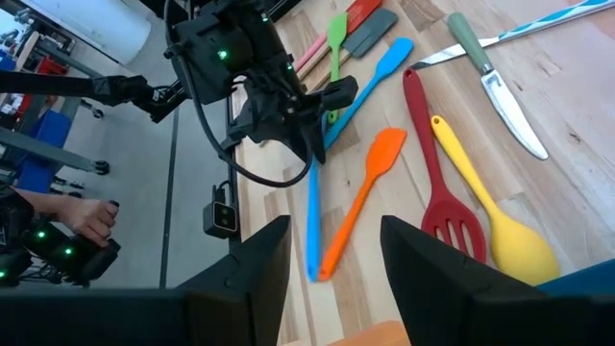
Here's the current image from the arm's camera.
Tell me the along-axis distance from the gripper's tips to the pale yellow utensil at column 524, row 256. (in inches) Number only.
5.0
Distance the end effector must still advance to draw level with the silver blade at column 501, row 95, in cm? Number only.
24.4
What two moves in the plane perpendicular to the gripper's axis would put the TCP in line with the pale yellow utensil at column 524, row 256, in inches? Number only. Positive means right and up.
+6.8, -4.0
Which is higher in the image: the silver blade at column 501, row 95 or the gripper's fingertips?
the silver blade at column 501, row 95
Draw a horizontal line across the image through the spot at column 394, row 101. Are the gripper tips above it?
no
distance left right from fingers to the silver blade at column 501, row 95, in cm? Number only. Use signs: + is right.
+19.6
